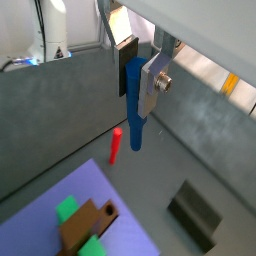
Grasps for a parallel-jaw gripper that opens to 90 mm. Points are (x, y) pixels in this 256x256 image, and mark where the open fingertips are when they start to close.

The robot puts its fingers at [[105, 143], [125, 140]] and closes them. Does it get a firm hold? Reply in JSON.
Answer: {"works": true}

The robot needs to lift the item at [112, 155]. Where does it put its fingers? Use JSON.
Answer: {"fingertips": [[108, 139], [123, 144]]}

